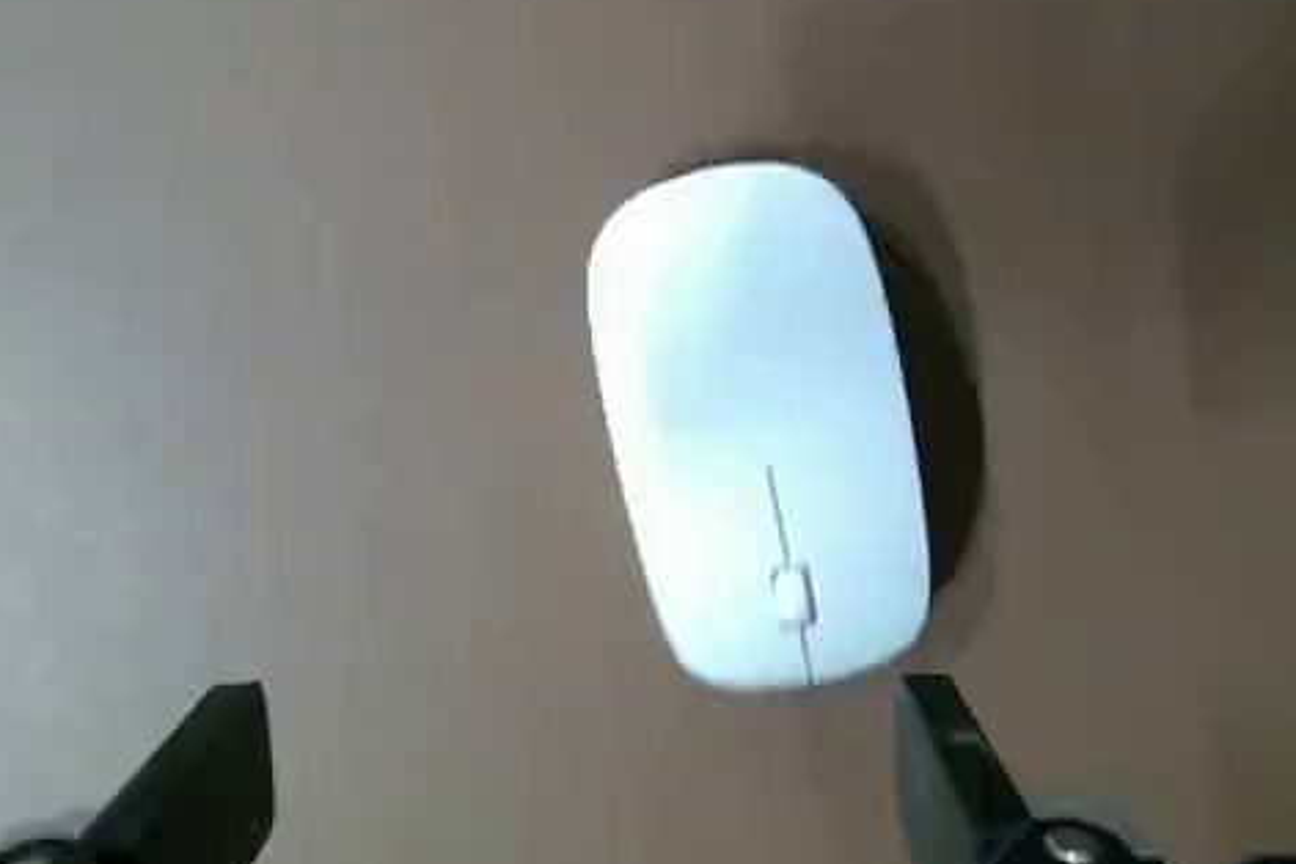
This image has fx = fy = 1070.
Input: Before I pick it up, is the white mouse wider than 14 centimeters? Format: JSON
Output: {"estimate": false}
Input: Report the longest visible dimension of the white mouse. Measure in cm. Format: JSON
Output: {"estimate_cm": 11.1}
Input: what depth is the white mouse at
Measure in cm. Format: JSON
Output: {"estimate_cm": 20.8}
